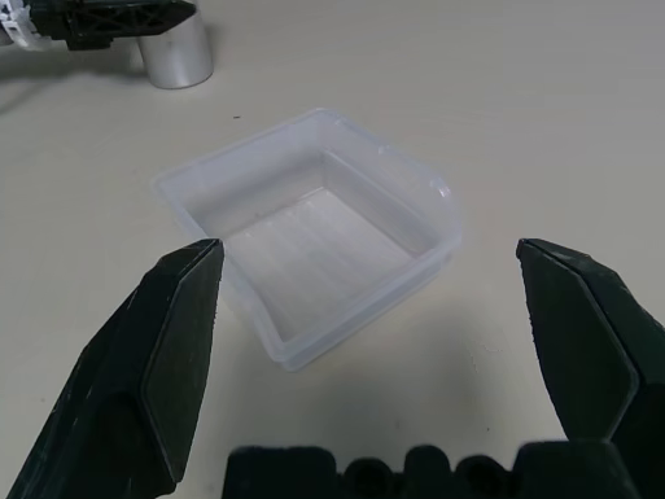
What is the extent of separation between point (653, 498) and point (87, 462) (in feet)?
0.27

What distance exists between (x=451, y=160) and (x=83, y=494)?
0.830 ft

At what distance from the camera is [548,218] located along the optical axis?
250 mm

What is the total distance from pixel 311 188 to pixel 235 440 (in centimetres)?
13.2

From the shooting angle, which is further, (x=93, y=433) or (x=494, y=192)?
(x=494, y=192)

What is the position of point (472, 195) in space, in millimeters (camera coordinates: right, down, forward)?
(72, -28, 264)

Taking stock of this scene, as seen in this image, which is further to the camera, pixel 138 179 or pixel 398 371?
pixel 138 179

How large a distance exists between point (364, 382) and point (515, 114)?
0.20m

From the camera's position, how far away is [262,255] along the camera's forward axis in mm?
244

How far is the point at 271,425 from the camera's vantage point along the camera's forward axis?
18.7 centimetres

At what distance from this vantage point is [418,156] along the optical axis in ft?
0.95

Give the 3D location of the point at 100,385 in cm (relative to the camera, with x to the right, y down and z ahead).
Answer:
(-3.4, 2.0, 7.6)

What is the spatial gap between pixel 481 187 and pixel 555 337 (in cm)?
17.4

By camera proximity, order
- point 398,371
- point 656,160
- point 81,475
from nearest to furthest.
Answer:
point 81,475, point 398,371, point 656,160

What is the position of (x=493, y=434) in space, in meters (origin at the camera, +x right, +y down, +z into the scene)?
(0.055, 0.064, 0.179)

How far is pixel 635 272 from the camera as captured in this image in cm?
22.3

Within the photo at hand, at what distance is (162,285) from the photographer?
9.7 cm

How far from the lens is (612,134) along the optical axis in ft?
0.96

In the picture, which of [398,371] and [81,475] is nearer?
[81,475]

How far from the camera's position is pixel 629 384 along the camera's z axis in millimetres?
77

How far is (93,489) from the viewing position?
2.74 inches

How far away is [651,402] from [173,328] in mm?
77

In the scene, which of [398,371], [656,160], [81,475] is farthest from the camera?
[656,160]
